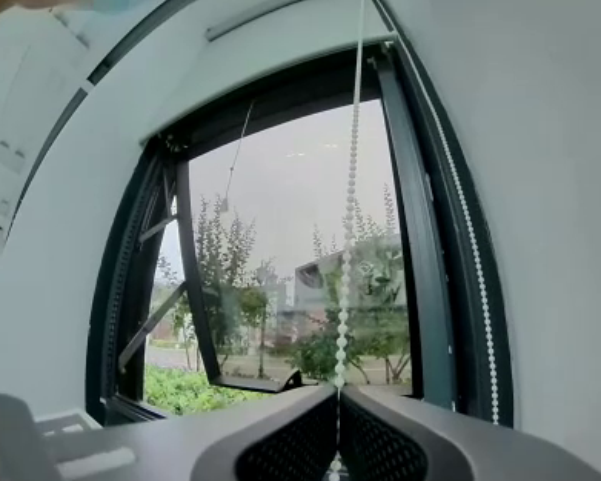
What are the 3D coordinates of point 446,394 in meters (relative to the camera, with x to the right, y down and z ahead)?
(0.148, 0.159, 0.178)

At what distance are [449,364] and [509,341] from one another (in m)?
0.069

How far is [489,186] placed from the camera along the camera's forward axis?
18.5 cm

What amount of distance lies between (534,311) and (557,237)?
6.3 cm

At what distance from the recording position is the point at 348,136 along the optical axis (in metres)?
0.553

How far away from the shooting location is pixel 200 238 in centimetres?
71.0

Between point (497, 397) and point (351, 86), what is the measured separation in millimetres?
638

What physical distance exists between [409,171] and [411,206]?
0.059 metres

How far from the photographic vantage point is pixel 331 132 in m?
0.569

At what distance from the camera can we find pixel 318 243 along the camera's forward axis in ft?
1.860

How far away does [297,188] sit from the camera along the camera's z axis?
23.49 inches

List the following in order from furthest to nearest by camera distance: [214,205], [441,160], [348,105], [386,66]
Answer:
[214,205] > [348,105] > [386,66] > [441,160]

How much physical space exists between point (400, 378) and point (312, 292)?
31.1 cm

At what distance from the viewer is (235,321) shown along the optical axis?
65.4cm

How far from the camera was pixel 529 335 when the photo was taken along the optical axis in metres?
0.115

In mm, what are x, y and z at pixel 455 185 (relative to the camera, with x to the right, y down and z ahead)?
(175, -70, 231)

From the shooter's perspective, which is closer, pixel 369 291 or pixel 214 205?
pixel 369 291

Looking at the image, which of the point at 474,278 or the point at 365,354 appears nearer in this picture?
the point at 474,278

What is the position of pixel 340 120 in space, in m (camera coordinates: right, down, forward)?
(0.092, -0.305, 0.562)

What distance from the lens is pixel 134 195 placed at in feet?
2.013

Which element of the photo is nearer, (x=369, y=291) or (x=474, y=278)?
(x=474, y=278)

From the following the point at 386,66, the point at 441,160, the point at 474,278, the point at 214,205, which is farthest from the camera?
the point at 214,205

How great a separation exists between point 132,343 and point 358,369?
0.595 metres
